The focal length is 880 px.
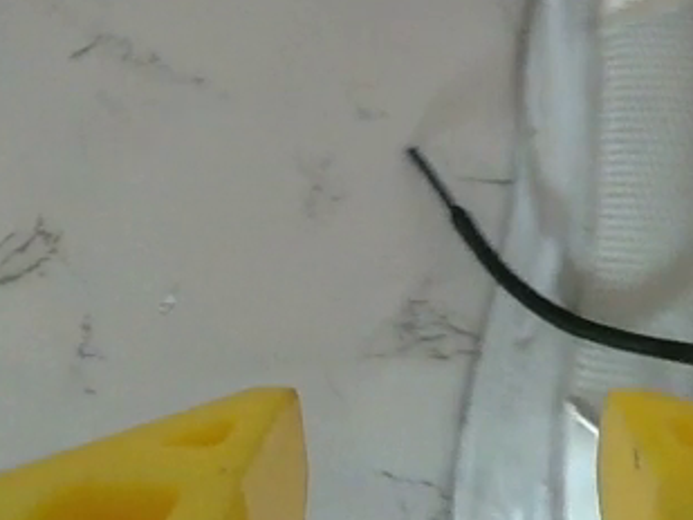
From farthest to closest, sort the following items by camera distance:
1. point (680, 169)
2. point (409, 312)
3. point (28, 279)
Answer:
1. point (409, 312)
2. point (680, 169)
3. point (28, 279)

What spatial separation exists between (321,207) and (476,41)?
0.055 meters

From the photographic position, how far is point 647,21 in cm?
18.0

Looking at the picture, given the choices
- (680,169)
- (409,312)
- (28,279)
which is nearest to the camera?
(28,279)

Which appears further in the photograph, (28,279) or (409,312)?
(409,312)

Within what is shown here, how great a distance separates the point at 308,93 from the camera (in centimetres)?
17.9

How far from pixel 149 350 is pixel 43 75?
2.11 inches

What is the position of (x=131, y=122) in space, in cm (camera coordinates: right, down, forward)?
(-3.8, -2.5, 16.1)

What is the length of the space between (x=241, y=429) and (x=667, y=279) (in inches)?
4.90

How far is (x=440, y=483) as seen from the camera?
21.5cm

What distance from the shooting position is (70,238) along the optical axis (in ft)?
0.523

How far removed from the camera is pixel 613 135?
0.608 ft

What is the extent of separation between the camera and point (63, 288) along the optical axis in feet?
0.526

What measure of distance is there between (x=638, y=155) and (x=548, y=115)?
0.080 feet

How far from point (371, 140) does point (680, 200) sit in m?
0.067

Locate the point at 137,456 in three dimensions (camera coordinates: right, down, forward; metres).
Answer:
(-0.018, 0.016, 0.080)

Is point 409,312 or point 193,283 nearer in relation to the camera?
point 193,283

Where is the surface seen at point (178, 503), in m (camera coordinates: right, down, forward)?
(-0.013, 0.019, 0.073)

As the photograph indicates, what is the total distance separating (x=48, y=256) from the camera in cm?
15.8

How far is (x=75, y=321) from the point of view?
0.162 m

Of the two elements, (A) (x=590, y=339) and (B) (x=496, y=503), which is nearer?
(A) (x=590, y=339)

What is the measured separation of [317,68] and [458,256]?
5.8 cm

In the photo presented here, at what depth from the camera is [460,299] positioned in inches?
8.25
